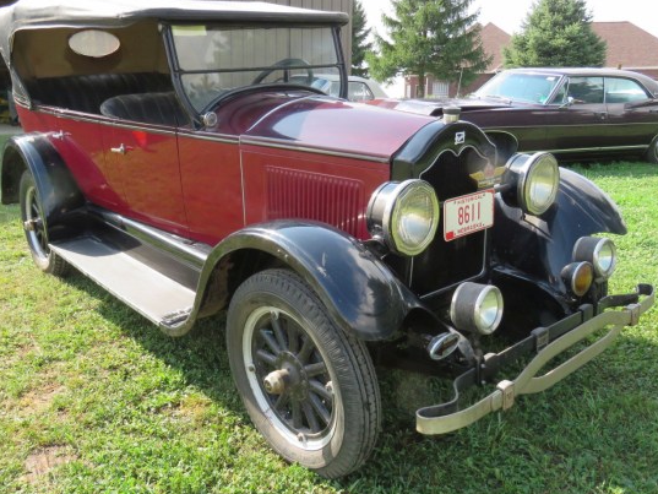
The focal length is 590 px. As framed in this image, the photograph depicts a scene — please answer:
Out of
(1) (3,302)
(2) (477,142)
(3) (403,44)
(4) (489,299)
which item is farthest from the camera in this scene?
(3) (403,44)

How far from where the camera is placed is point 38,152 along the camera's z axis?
14.1 feet

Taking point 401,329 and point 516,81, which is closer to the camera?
point 401,329

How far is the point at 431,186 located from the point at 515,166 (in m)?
0.80

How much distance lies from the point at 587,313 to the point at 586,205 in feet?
2.44

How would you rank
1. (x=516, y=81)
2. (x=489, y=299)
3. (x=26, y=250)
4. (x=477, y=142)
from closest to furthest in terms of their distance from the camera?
(x=489, y=299) < (x=477, y=142) < (x=26, y=250) < (x=516, y=81)

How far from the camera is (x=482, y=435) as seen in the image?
8.77 ft

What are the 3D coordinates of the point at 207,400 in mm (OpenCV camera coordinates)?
(-603, 759, 2930)

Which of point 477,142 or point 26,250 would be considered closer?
point 477,142

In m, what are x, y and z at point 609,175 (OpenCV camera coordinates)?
(3.93, -1.00, 8.46)

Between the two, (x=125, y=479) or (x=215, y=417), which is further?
(x=215, y=417)

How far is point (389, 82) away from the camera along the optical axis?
33448mm

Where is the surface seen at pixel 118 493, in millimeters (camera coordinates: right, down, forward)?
(-825, 963, 2302)

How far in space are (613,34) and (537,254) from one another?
4271 centimetres

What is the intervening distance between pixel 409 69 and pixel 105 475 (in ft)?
106

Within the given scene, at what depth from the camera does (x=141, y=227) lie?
375cm

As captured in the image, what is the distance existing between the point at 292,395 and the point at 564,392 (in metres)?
1.42

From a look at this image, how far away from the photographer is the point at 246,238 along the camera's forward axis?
245 centimetres

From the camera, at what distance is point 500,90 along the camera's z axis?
9393 mm

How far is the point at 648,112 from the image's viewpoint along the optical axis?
9.26 meters

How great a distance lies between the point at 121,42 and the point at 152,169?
148 cm

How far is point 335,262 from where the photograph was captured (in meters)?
2.20

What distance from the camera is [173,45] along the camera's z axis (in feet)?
10.2
